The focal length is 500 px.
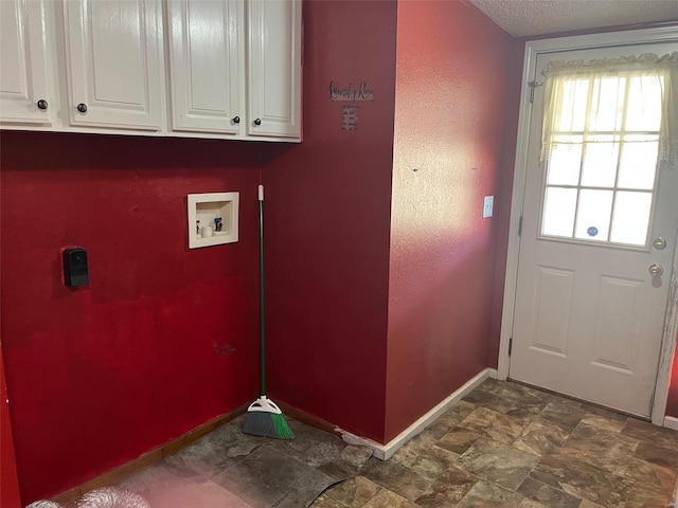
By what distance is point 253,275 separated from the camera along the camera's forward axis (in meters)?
2.71

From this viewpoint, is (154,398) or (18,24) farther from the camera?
(154,398)

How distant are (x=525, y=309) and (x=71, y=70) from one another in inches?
108

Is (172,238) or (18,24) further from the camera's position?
(172,238)

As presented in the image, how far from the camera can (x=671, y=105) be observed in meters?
2.58

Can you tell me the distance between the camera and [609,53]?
2719 millimetres

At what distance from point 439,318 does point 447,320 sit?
11 cm

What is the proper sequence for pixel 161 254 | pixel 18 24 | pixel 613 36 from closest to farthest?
pixel 18 24 → pixel 161 254 → pixel 613 36

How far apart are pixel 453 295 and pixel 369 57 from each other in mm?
1361

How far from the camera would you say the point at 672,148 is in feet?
8.53

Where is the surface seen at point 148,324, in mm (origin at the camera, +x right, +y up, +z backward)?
(-847, -314, -2248)

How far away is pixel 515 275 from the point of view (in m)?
3.20

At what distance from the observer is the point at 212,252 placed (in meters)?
2.47

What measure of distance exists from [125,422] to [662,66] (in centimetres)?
313

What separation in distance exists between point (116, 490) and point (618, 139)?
300cm

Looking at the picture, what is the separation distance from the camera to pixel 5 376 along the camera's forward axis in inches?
71.9

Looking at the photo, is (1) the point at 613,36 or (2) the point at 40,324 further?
(1) the point at 613,36

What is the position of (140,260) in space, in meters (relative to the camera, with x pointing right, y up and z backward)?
(-0.86, -0.03, -2.17)

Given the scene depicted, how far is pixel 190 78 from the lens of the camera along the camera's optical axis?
190 centimetres

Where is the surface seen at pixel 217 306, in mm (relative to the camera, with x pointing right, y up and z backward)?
(-611, -264, -2541)

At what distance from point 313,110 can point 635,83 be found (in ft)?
5.66

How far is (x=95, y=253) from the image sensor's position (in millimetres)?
2016

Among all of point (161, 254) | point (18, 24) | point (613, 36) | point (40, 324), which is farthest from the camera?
point (613, 36)
